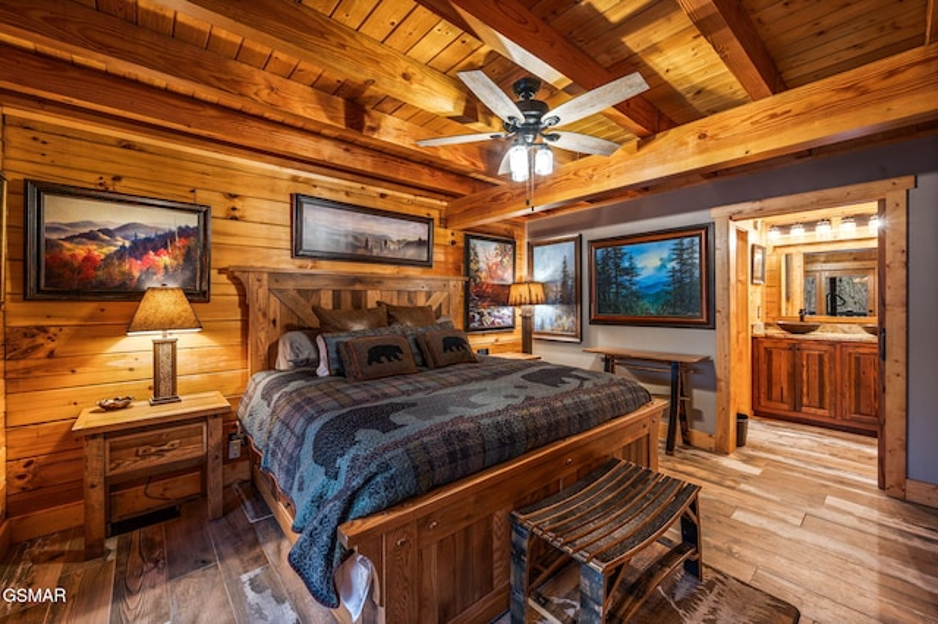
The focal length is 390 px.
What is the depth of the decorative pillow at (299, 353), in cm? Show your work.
Opposite edges: (276, 350), (318, 350)
Actual size ≈ 30.3 cm
Size in the image = 318 − 276 = 42 px
Distance = focal length × actual size / size in the image = 390 × 30.3 / 42 = 281.4 cm
